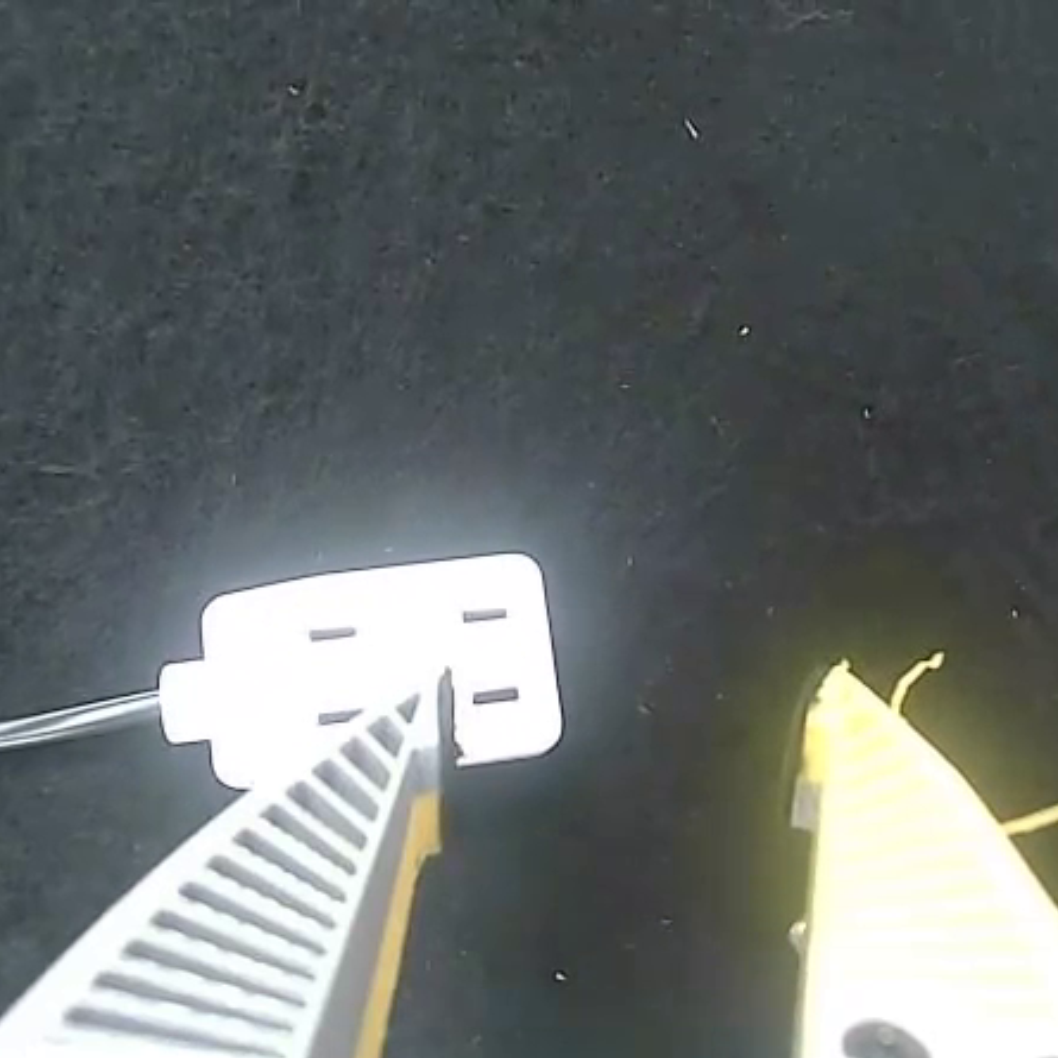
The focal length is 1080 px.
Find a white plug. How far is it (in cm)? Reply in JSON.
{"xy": [303, 652], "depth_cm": 16.0}
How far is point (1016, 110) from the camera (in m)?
0.232
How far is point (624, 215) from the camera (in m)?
0.209
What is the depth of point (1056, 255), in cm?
22.3
